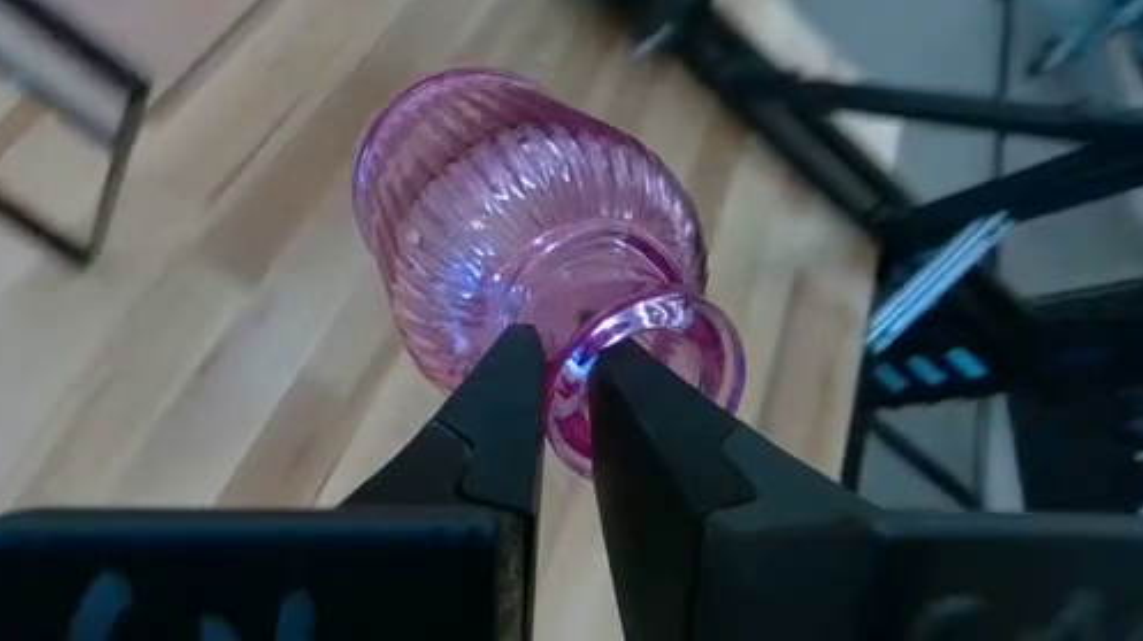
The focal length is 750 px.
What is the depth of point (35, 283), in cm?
34.8
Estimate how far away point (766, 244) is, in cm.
63.2
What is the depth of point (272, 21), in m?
0.456
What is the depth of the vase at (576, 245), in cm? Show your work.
Actual span ≈ 5.7 cm
Opposite edges: (396, 325), (687, 197)
Span in pixels = √((687 - 396)² + (325 - 197)²) = 318 px
Depth = focal length × actual span / span in pixels = 750 × 5.7 / 318 = 13.4 cm
